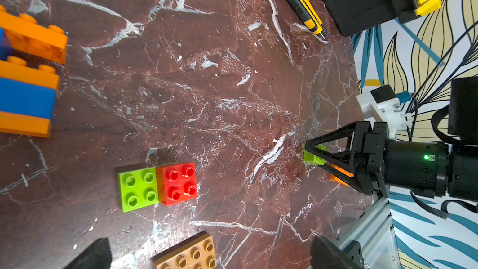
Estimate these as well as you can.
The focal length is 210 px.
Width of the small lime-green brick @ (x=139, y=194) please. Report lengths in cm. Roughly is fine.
3
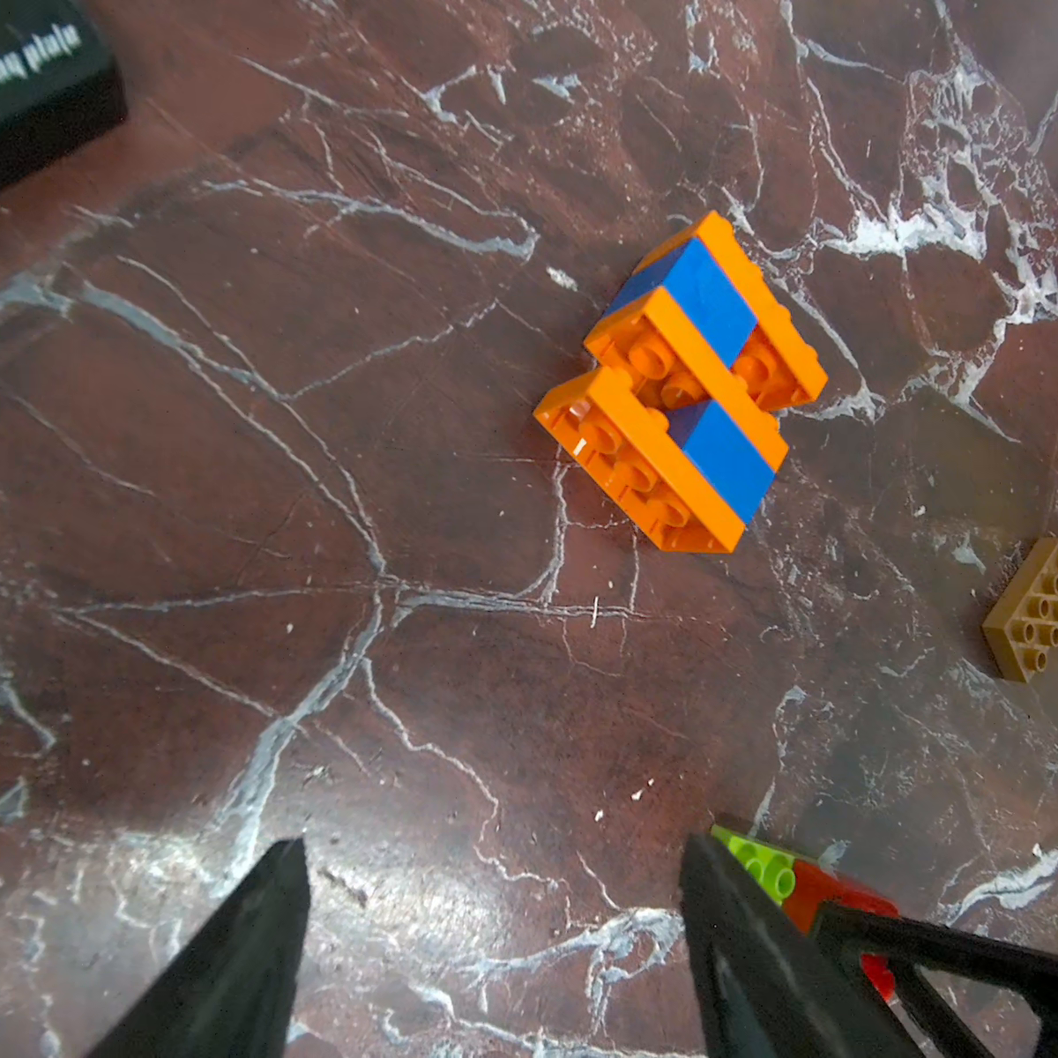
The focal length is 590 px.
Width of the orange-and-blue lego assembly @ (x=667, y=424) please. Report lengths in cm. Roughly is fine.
7
